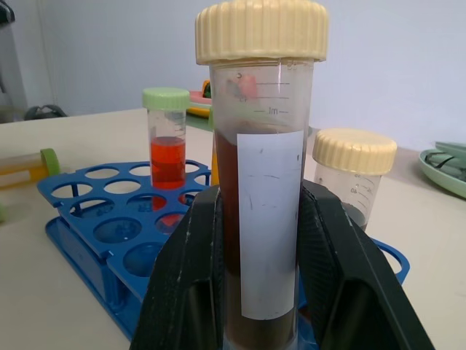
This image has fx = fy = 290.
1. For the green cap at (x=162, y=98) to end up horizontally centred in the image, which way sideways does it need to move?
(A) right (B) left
(A)
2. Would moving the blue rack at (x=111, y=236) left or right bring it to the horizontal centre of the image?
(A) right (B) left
(A)
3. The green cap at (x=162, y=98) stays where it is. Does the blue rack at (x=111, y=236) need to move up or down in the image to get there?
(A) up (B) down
(A)
